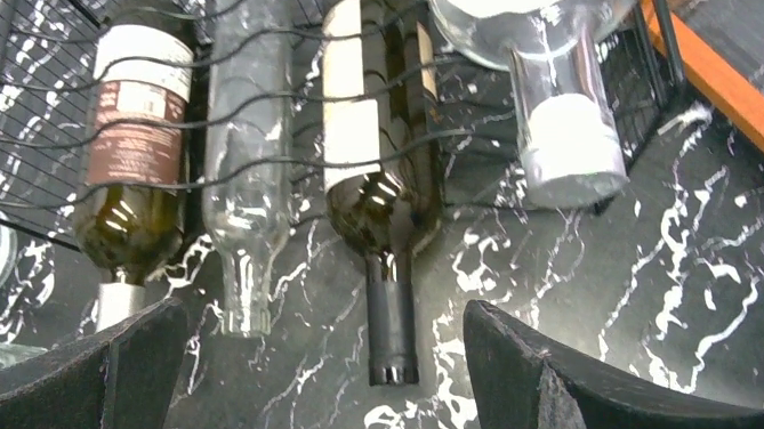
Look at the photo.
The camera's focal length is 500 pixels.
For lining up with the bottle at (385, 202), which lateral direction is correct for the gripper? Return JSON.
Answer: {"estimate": "right"}
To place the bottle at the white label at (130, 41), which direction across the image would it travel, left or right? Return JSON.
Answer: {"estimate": "left"}
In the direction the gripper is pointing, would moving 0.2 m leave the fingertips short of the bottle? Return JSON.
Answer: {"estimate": false}
